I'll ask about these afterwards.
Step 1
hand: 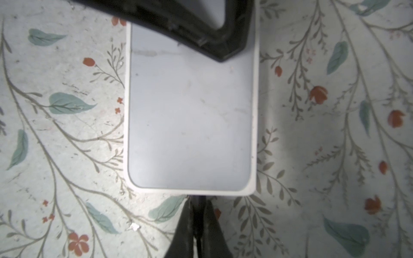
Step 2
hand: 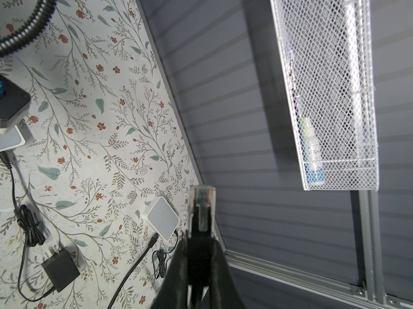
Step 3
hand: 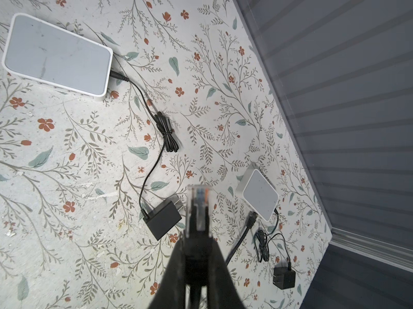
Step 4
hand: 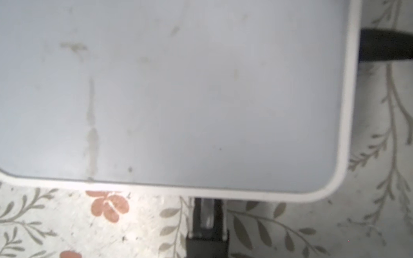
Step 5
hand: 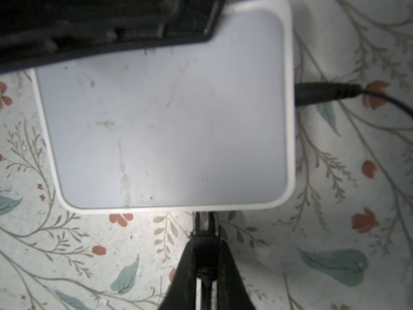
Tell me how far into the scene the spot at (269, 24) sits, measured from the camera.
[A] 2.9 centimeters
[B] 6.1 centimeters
[B]
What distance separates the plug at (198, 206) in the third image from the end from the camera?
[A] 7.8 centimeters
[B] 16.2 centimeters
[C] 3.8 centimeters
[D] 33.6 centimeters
[A]
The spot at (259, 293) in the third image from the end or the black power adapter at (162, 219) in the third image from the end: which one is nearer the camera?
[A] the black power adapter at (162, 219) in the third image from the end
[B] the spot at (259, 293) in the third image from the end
[A]
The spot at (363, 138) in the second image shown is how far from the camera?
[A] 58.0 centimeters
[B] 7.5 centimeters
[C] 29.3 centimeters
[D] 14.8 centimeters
[C]
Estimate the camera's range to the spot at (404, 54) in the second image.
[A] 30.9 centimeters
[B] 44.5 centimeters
[A]
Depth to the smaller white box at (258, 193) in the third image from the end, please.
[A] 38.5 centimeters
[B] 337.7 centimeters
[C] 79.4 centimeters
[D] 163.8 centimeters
[A]
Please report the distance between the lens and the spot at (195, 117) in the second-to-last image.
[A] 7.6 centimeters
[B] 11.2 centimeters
[A]
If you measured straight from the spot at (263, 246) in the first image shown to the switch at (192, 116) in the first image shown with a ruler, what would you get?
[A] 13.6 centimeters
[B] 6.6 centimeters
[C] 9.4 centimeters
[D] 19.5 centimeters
[C]
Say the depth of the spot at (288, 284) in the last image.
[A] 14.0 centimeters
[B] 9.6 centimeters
[B]
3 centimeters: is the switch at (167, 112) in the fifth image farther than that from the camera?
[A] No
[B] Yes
[B]
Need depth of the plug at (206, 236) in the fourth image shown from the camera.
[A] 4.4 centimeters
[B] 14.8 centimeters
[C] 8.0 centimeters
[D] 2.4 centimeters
[C]
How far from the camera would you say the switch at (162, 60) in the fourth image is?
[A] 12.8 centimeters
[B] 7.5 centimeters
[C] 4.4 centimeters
[B]
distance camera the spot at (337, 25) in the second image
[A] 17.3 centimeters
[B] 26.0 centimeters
[B]
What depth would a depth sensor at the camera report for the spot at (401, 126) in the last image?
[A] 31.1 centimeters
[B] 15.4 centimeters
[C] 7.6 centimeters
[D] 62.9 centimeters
[C]
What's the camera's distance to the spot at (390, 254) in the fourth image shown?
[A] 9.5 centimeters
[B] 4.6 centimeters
[A]
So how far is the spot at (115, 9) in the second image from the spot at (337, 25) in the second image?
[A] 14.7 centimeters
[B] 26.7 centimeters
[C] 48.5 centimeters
[C]
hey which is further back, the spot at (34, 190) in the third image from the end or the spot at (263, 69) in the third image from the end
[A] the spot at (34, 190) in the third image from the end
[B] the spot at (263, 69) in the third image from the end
[B]
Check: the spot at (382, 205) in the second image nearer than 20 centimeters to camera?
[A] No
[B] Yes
[A]
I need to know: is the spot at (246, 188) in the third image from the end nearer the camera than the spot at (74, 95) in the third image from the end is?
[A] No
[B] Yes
[A]
